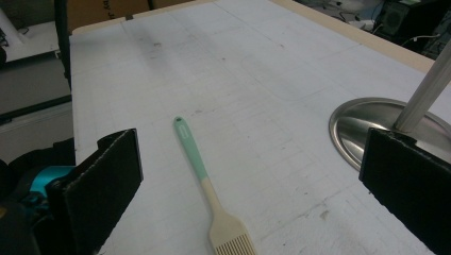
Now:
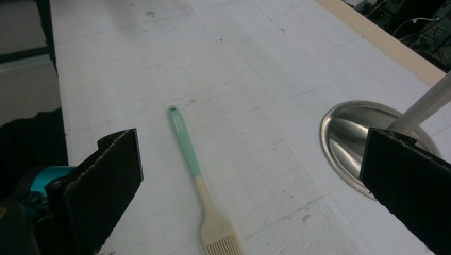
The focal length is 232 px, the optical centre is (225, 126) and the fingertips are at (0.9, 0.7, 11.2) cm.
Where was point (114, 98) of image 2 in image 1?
[122, 115]
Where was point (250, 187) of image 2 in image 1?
[260, 187]
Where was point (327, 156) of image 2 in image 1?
[340, 152]
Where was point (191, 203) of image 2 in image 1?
[199, 206]
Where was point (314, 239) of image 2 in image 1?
[337, 237]
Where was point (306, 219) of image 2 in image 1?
[325, 216]
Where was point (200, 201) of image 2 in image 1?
[208, 203]
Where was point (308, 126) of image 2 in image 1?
[317, 125]
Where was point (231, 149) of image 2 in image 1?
[238, 151]
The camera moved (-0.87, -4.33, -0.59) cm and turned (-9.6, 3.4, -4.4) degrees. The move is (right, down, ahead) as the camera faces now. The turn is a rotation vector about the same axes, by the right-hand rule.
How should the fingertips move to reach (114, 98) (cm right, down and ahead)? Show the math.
In image 1: (122, 115)
Lens distortion: small
With the camera's turn undone = (122, 115) rotated by (9.6, -3.4, 4.4) degrees = (105, 65)
Parallax in y = 65 - 98 = -33 px
Pixels from centre = 65 - 126 = -61 px
Depth = (focal length * move down - pixels from centre * move ahead) / parallax = (232 * (-4.33) - (-61) * (-0.59)) / (-33) = (-1004.56 - 35.99) / (-33) = -1040.55 / (-33) = 31.5 cm
Right of the camera: about -15.2 cm
Down from the camera: about -3.9 cm
From the fingertips = (right, down, depth) - fingertips = (-15.2, -3.9, 31.5) - (0.9, 0.7, 11.2) = (-16.1, -4.6, 20.3) cm
If I closed now, would that point be between the fingertips? no
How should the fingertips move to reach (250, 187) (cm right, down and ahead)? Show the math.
In image 1: (260, 187)
Lens distortion: small
With the camera's turn undone = (260, 187) rotated by (9.6, -3.4, 4.4) degrees = (242, 148)
Parallax in y = 148 - 187 = -39 px
Pixels from centre = 148 - 126 = 22 px
Depth = (focal length * move down - pixels from centre * move ahead) / parallax = (232 * (-4.33) - 22 * (-0.59)) / (-39) = (-1004.56 - (-12.98)) / (-39) = -991.58 / (-39) = 25.4 cm
Right of the camera = (x - centre x) * depth / focal length = (250 - 225) * 25.4 / 232 = 2.7 cm
Down from the camera = (y - centre y) * depth / focal length = (187 - 126) * 25.4 / 232 = 6.7 cm
From the fingertips = (right, down, depth) - fingertips = (2.7, 6.7, 25.4) - (0.9, 0.7, 11.2) = (1.8, 6.0, 14.2) cm
If I closed now, would that point be between the fingertips? no
